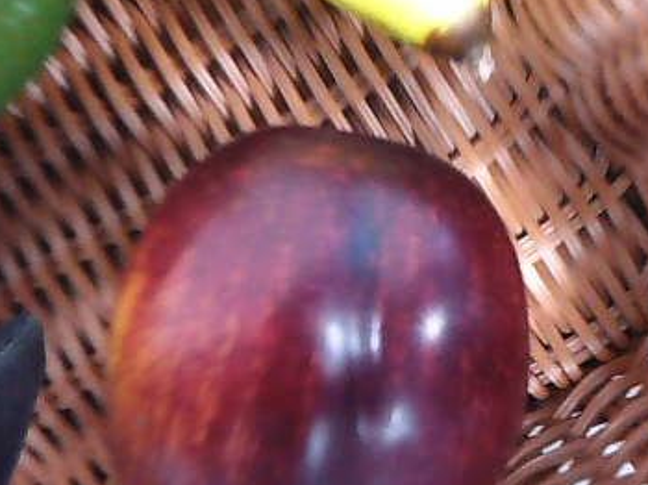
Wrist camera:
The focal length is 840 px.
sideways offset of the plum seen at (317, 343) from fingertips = 0.6cm left
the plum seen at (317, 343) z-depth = 10.8cm
